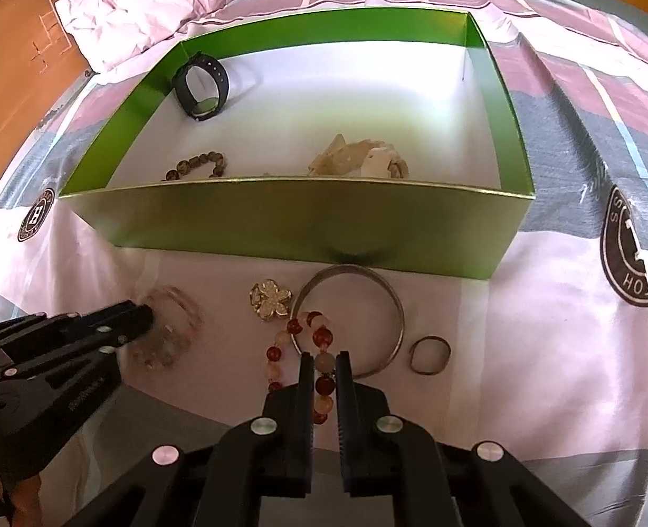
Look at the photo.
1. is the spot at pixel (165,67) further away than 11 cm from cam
yes
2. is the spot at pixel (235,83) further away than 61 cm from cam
no
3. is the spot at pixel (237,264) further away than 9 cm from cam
yes
